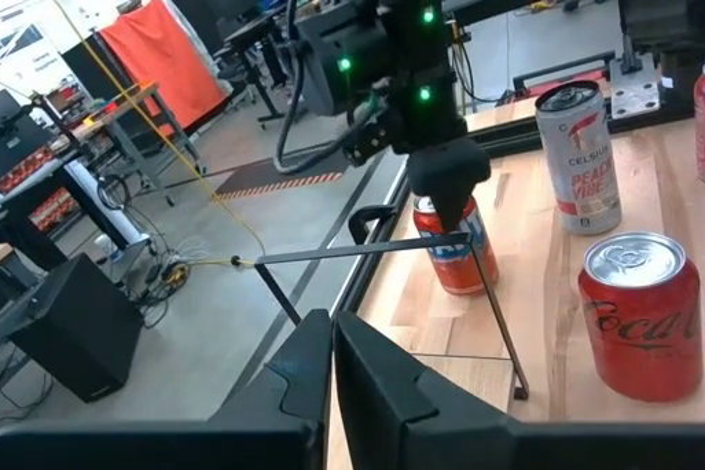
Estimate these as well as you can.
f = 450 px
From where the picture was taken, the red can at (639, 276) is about 27.9 cm away.
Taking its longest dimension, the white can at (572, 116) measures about 15.9 cm.
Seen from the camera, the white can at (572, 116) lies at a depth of 41.1 cm.
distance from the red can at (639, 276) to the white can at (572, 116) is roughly 19.8 cm
